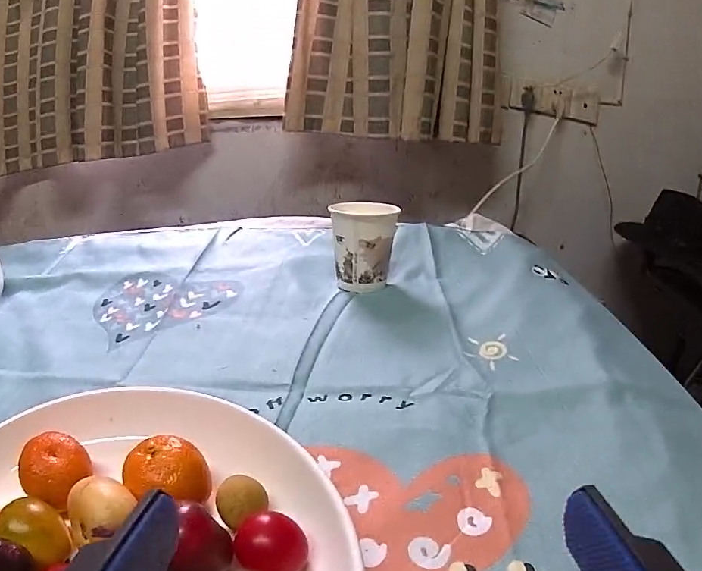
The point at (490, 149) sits 1.07 metres from the camera.
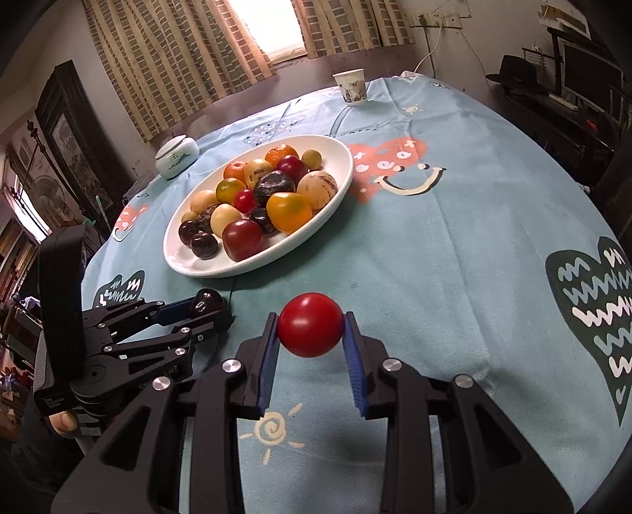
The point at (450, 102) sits 0.31 metres from the camera.
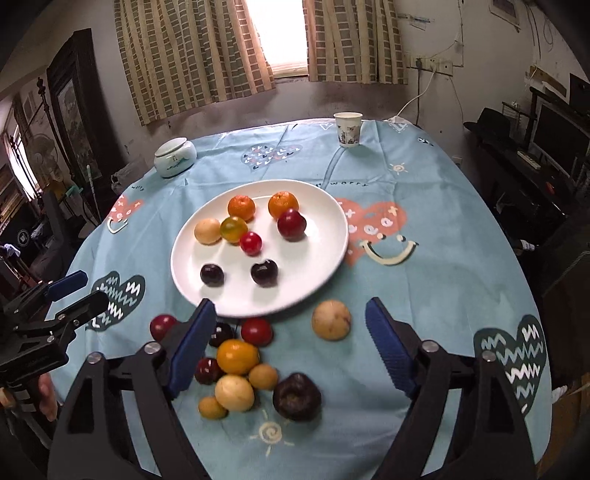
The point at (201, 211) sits 0.37 metres from the camera.
